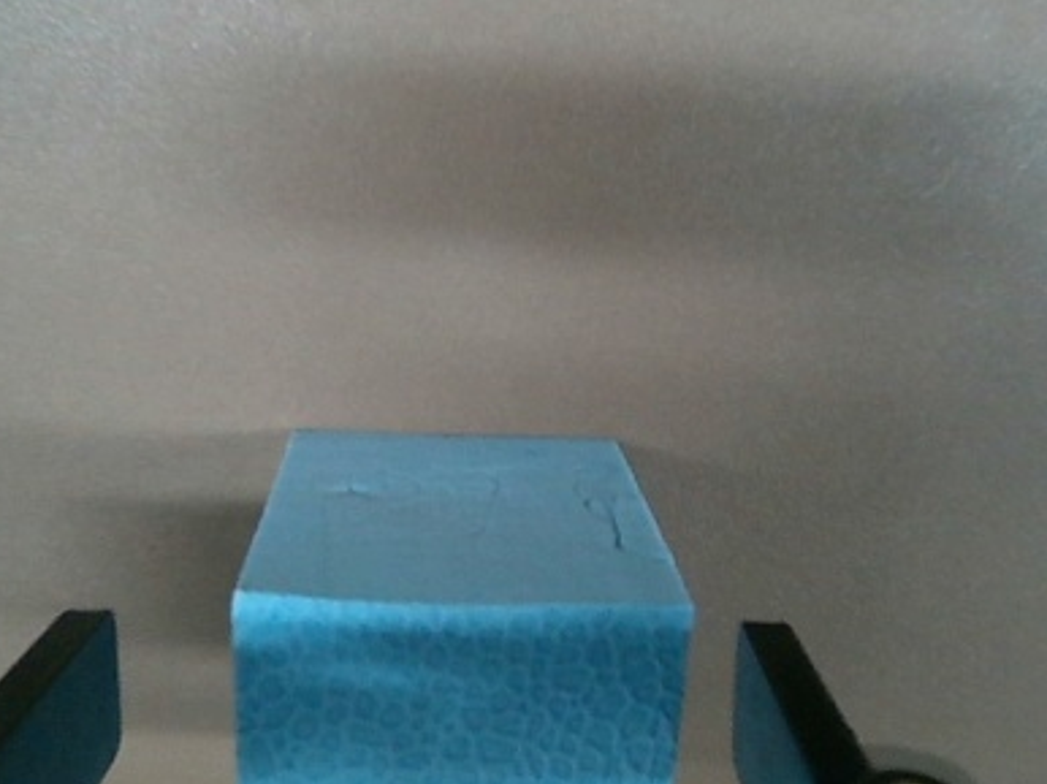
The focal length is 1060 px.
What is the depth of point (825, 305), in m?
0.181
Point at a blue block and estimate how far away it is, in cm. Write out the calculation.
Position in the image: (465, 606)
Opposite edges: (237, 679), (682, 679)
Span in pixels = 682 − 237 = 445 px
Physical span ≈ 5.4 cm
Distance = focal length × physical span ÷ span in pixels = 1060 × 5.4 ÷ 445 = 12.9 cm
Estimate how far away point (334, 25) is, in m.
0.168
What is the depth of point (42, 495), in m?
0.178
